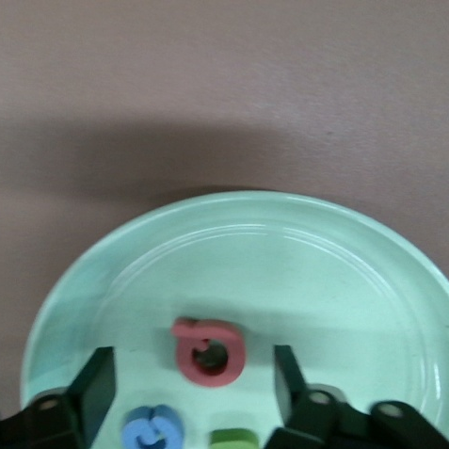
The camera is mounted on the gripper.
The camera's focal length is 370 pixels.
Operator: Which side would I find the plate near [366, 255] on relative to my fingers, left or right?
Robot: right
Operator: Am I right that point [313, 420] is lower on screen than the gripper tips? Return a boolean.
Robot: True
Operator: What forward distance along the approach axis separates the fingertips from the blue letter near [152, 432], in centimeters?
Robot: 1.0
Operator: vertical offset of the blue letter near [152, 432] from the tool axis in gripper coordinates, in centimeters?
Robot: 4.3 down
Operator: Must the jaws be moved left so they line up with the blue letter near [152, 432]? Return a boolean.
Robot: True
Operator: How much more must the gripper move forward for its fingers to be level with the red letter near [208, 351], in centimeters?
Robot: 0.9
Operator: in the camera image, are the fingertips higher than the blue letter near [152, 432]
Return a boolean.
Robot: True
